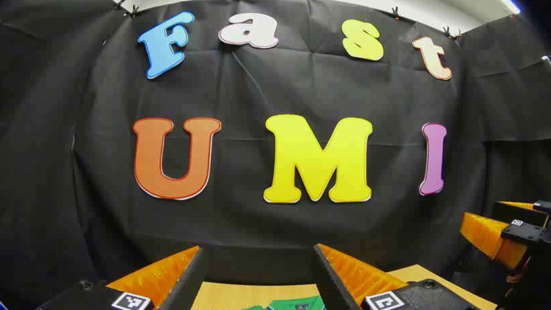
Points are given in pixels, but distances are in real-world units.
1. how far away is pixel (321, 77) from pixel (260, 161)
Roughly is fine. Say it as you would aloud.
Thirty-nine centimetres.
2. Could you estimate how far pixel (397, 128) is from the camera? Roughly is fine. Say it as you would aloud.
Sixty-nine centimetres.
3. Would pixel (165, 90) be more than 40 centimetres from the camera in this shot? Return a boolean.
True
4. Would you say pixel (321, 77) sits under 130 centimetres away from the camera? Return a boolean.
True
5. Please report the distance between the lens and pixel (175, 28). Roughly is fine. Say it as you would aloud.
Seventy centimetres.
